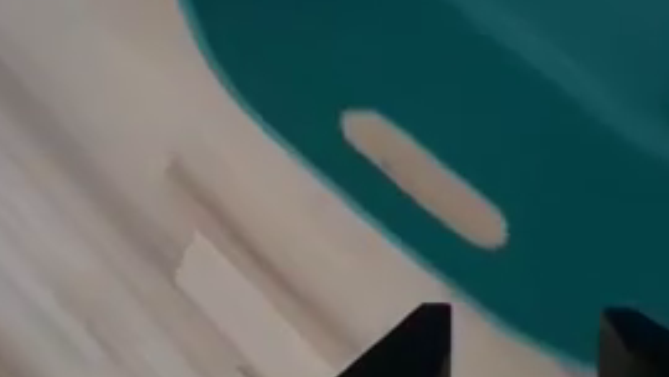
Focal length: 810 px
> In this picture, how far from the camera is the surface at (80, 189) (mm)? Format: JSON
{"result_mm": 406}
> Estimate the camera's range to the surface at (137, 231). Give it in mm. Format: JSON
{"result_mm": 391}
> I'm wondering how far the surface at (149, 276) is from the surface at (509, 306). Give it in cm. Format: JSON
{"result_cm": 26}
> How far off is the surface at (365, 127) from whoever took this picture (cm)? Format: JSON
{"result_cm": 20}
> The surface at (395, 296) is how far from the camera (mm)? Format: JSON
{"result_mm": 303}
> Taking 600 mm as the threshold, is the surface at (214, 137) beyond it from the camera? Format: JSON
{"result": false}
